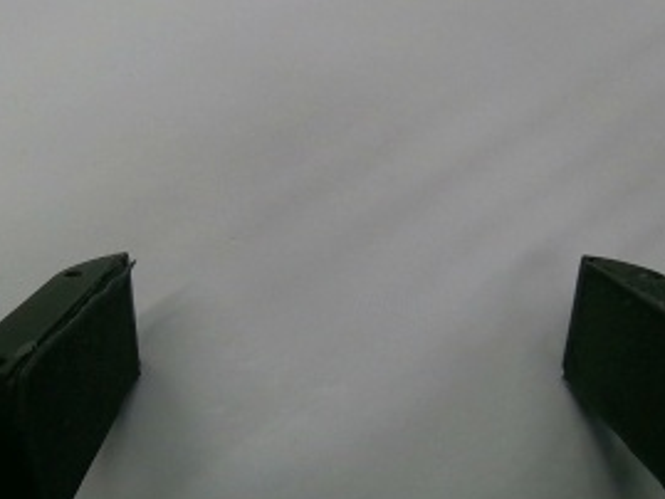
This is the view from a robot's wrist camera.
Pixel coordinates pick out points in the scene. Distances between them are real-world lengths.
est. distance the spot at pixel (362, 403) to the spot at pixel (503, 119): 8 cm
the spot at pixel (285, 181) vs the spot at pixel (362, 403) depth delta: 2 cm
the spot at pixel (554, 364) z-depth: 10 cm
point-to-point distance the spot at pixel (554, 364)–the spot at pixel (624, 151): 6 cm
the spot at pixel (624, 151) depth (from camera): 13 cm
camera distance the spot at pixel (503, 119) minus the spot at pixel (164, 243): 2 cm
